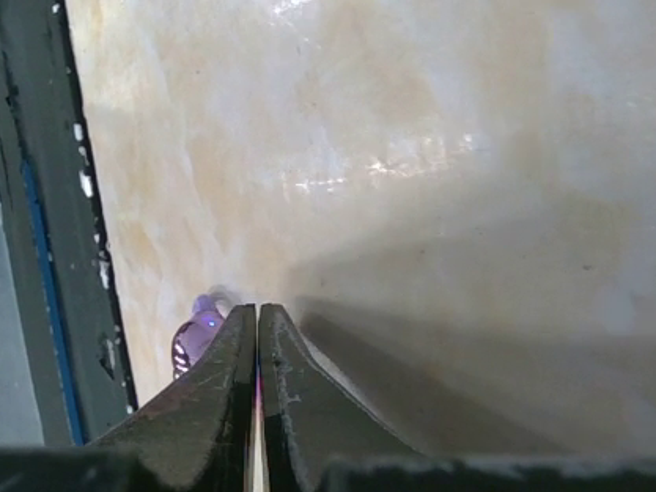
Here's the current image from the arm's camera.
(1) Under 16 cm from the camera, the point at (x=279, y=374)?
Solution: yep
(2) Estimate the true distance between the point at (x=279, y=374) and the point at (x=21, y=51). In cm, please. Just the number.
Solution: 22.5
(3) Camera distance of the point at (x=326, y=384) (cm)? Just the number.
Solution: 9.9
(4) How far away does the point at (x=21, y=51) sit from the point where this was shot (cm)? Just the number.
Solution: 26.7
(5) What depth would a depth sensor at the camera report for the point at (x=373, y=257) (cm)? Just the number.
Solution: 12.8
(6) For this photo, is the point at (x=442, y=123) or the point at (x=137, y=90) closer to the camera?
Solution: point at (x=442, y=123)
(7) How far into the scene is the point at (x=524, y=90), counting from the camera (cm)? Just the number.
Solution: 9.7
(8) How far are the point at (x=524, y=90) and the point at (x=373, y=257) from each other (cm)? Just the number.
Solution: 4.4
